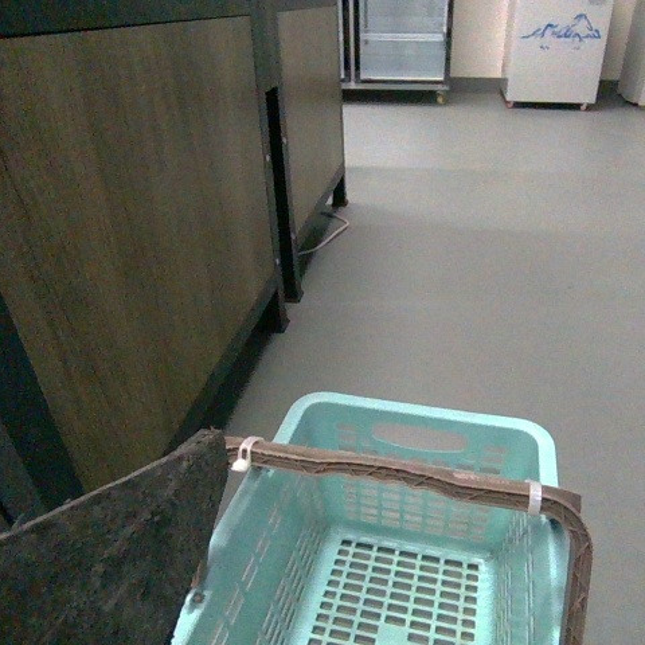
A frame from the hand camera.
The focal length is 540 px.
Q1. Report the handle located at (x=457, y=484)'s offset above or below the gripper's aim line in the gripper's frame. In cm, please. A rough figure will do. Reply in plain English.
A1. I'd say 20cm down.

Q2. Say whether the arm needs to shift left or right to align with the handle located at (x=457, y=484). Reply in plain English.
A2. It's right for the handle located at (x=457, y=484).

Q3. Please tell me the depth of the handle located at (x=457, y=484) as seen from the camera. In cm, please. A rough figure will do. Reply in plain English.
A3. The camera is 36cm from the handle located at (x=457, y=484).

